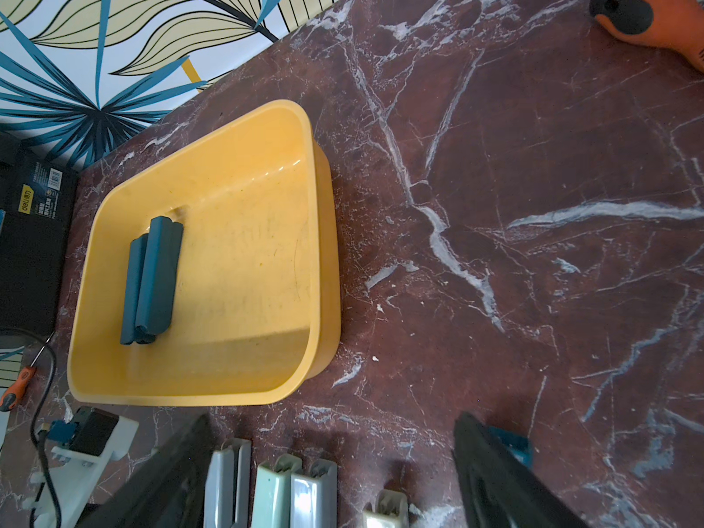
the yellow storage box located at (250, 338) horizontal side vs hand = left
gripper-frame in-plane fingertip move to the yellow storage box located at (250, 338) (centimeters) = 8.8 to the left, 12.6 down
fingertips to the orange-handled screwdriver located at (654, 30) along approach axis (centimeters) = 17.7
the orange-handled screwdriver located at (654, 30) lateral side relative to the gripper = right
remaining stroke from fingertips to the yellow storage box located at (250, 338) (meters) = 0.188
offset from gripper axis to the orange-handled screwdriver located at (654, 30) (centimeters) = 21.3 to the right, 12.7 up
